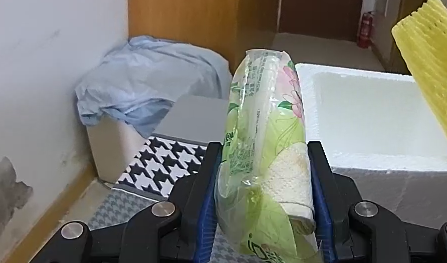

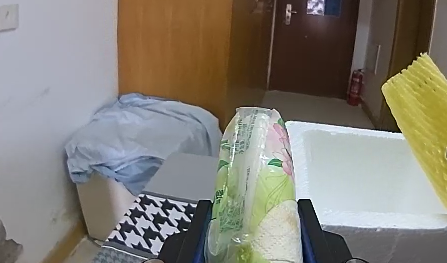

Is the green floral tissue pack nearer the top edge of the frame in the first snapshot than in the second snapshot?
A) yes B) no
A
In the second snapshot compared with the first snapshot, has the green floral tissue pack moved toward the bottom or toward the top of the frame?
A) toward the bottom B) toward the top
A
